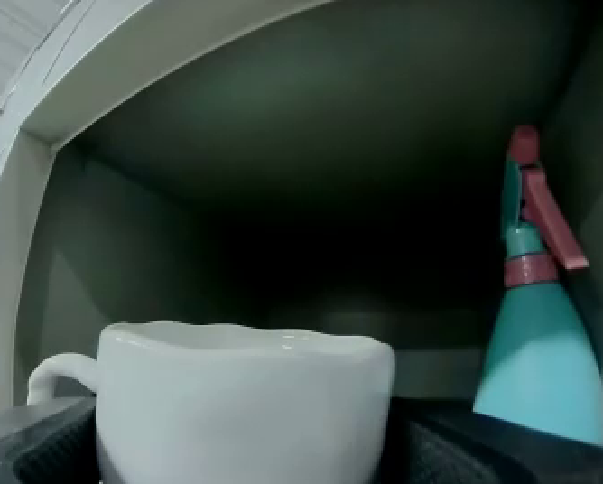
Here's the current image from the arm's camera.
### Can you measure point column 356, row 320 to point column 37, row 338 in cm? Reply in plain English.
Straight-line distance, point column 356, row 320 to point column 37, row 338: 38.1 centimetres.

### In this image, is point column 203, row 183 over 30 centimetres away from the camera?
no

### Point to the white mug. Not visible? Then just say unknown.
column 237, row 457

